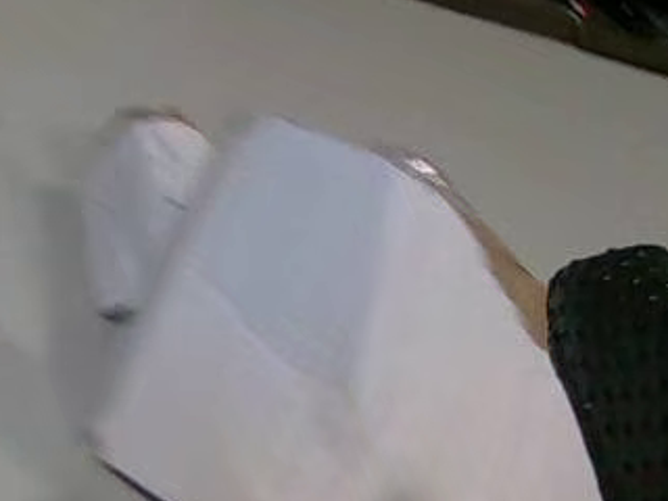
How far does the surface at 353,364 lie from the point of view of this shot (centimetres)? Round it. 21 cm.
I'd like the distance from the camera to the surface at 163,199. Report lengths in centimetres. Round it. 26 cm.
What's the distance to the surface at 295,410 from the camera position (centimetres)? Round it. 20 cm.
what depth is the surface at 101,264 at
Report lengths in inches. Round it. 10 in.
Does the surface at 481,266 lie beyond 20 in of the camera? No.
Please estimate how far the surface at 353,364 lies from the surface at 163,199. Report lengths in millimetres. 88 mm.
